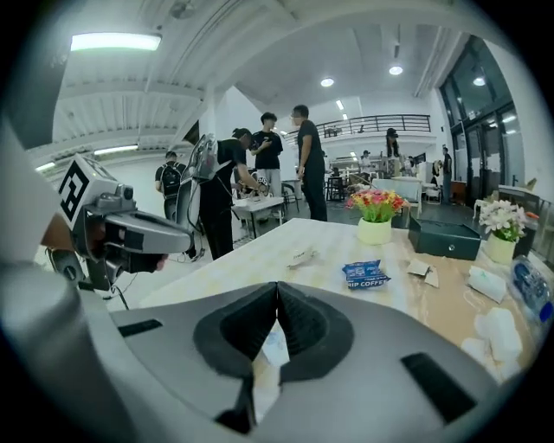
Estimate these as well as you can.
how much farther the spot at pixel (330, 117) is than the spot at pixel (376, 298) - 505 cm
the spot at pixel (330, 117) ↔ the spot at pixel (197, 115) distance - 614 cm
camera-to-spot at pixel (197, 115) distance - 202 cm
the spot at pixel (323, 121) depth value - 556 cm
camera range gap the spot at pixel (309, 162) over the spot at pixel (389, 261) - 115 cm
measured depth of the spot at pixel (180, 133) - 254 cm
